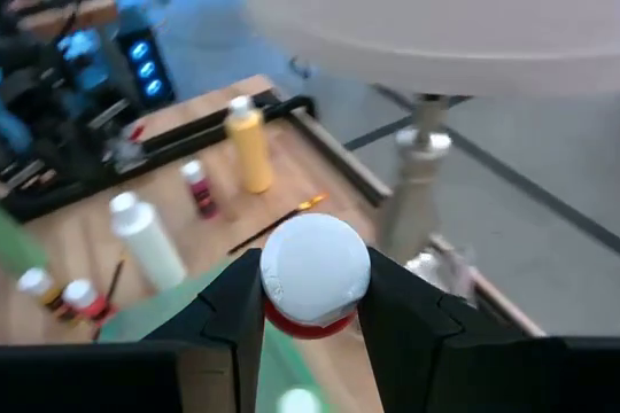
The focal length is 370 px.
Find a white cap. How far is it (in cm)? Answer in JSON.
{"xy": [315, 258], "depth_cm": 9.0}
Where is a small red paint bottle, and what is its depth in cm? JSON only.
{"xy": [193, 172], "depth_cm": 53.4}
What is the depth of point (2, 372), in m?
0.032
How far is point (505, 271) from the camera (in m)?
1.405
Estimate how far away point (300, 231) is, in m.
0.093
